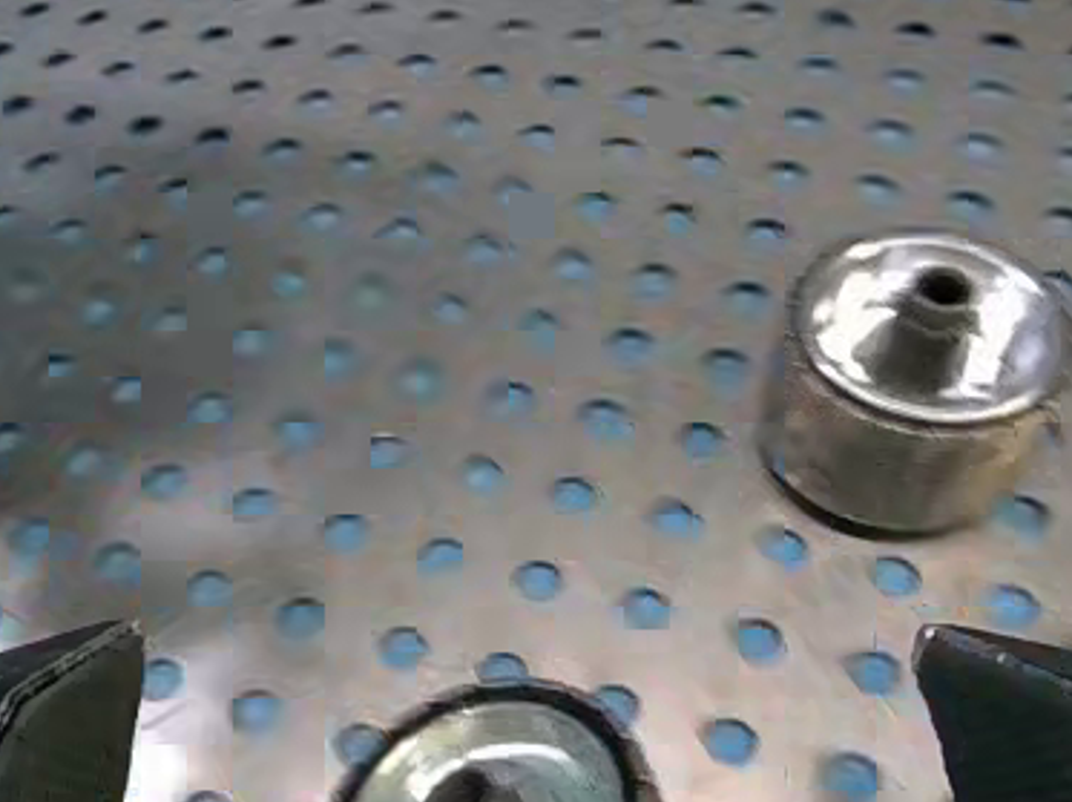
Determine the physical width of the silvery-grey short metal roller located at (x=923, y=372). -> Roughly 3.4 centimetres.
